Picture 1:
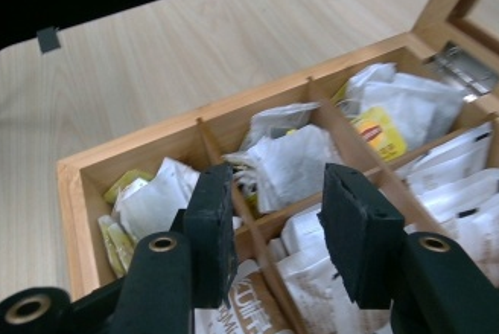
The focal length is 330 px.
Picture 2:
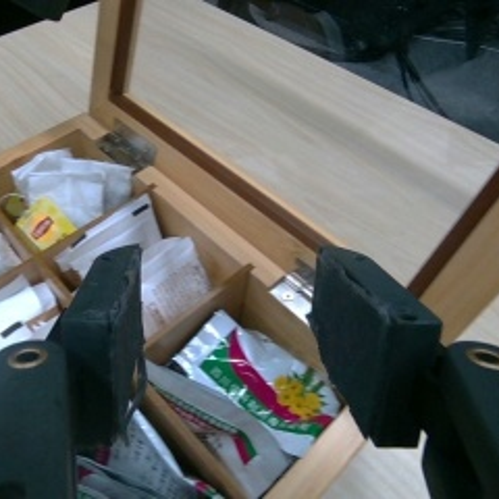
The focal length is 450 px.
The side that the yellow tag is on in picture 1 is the right.
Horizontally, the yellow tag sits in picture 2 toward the left.
